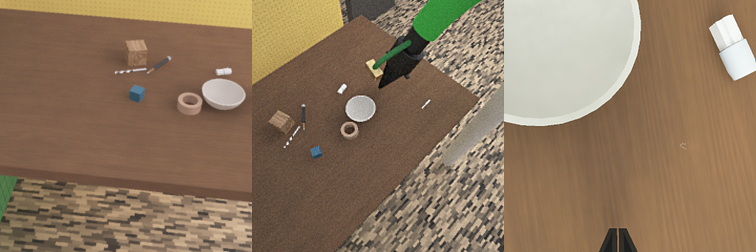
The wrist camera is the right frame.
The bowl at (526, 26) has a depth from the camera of 13.0 cm.
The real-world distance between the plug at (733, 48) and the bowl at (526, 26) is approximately 10.8 cm.
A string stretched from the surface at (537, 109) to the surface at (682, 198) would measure 9.1 cm.
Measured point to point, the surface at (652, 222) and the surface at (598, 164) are 4.3 cm apart.
